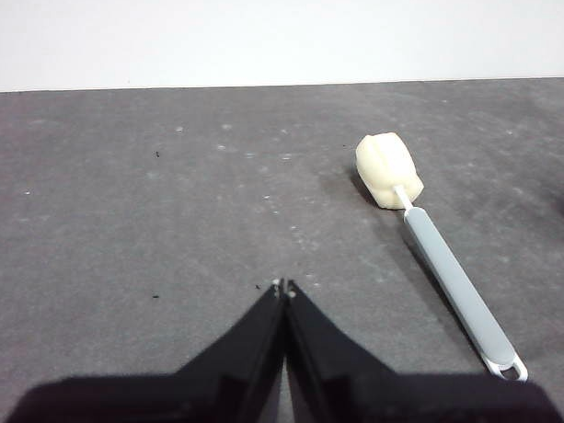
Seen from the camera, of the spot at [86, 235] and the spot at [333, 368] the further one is the spot at [86, 235].
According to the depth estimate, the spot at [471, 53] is 808 mm from the camera.
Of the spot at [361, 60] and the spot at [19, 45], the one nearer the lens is the spot at [19, 45].
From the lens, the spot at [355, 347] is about 90 mm away.
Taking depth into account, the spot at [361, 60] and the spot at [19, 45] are 559 mm apart.
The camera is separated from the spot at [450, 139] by 581 mm.
